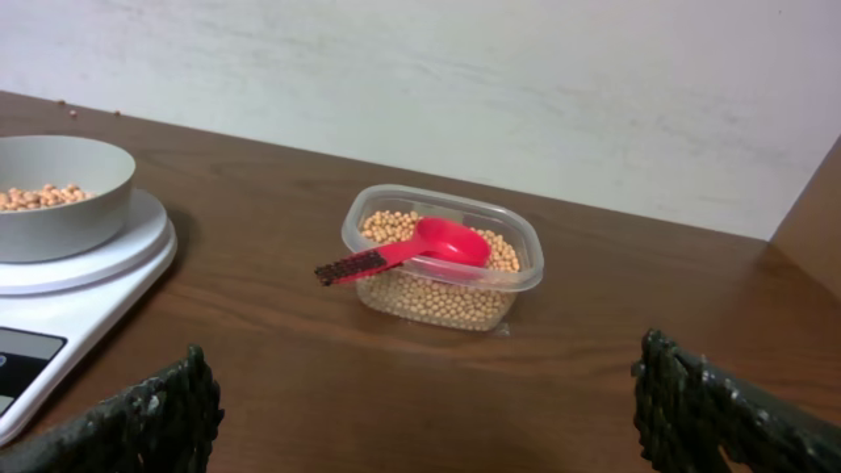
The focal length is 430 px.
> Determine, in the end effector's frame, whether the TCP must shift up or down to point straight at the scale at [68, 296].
Move the gripper down.
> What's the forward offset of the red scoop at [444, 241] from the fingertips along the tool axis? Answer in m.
Roughly 0.246 m.
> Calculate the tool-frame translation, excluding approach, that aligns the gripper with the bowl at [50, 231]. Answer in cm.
It's 22.6 cm to the left and 3.5 cm down in the gripper's frame.
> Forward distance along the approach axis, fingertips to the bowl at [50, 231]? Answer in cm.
16.3 cm.
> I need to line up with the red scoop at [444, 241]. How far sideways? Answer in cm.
About 2.2 cm to the right.
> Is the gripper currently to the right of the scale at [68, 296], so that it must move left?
yes
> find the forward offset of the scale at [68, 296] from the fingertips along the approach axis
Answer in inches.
6.3 in in the pointing direction.
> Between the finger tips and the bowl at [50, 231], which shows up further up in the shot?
In the shot, the bowl at [50, 231] appears further up.
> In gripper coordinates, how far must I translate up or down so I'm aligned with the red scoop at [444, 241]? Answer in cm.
It's 8.0 cm down in the gripper's frame.
